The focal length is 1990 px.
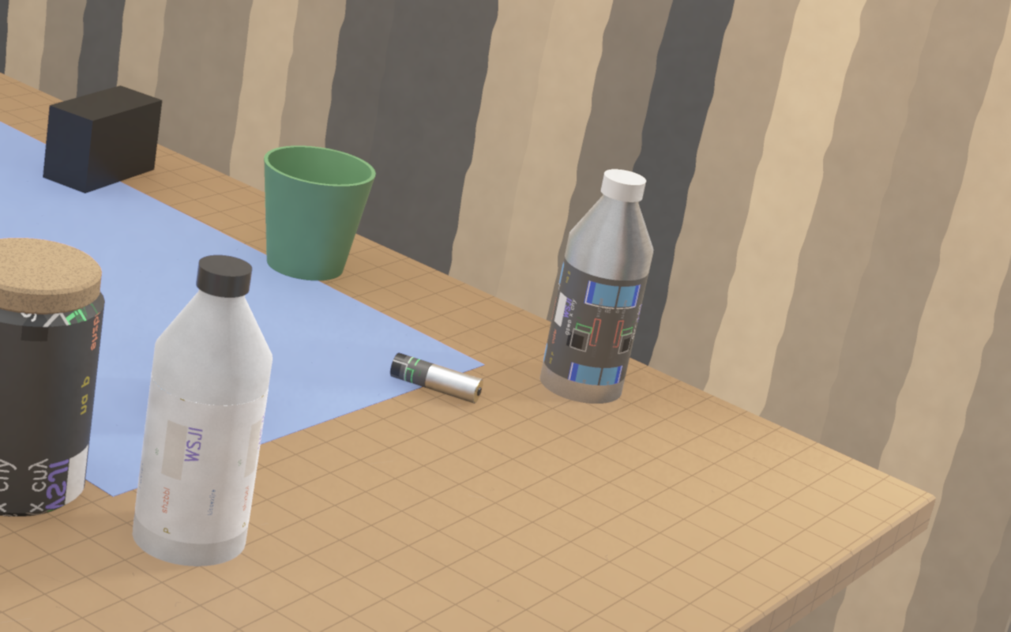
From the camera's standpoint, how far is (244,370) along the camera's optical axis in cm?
110.2

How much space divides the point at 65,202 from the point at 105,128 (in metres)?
0.071

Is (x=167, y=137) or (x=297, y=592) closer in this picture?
(x=297, y=592)

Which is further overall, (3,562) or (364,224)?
(364,224)

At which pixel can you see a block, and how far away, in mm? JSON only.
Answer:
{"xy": [101, 138], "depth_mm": 1638}

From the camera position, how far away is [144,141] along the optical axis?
169.5 centimetres

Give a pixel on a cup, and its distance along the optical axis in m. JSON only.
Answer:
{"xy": [313, 210], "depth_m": 1.525}

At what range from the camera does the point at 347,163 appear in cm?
158.9

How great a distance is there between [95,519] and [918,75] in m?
0.789

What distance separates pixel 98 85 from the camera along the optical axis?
2.176m

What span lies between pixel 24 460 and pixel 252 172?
961 millimetres

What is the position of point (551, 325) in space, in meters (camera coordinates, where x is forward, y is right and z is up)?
(1.446, 0.034, -0.007)

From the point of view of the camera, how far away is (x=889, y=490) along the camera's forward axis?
55.10 inches

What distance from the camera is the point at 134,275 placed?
4.945 feet

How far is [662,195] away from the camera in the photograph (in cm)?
177.7

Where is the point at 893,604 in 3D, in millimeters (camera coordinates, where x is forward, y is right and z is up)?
(1728, 338, -251)

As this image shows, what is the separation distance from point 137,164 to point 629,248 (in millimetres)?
506

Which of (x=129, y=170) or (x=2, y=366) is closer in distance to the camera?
(x=2, y=366)

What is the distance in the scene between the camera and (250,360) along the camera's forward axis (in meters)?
1.106
